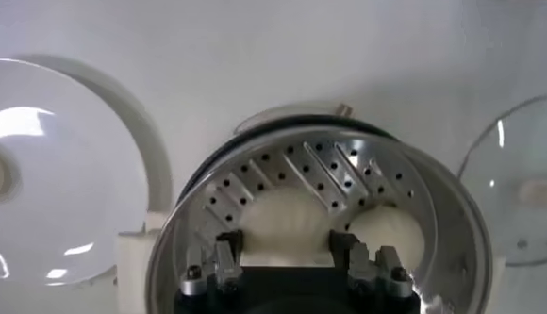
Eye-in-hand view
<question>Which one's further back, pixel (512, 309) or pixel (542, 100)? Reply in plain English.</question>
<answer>Comparing pixel (512, 309) with pixel (542, 100), the object at greater depth is pixel (512, 309).</answer>
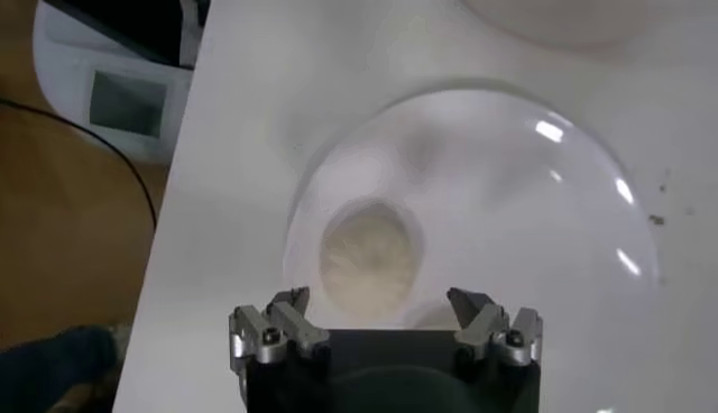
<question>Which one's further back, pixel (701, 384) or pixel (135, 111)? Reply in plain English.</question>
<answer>Comparing pixel (701, 384) with pixel (135, 111), the object at greater depth is pixel (135, 111).</answer>
